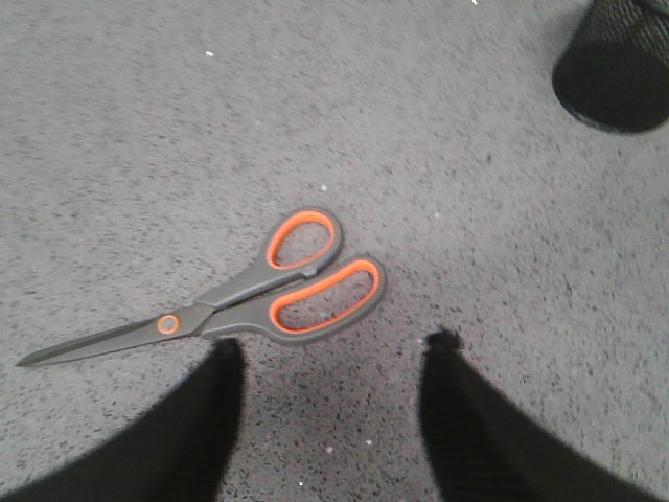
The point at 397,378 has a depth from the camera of 275 mm.
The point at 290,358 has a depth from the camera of 281 mm.
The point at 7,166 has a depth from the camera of 338 mm.
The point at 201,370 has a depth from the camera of 94 mm.
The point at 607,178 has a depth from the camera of 324 mm.
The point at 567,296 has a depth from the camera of 292 mm.
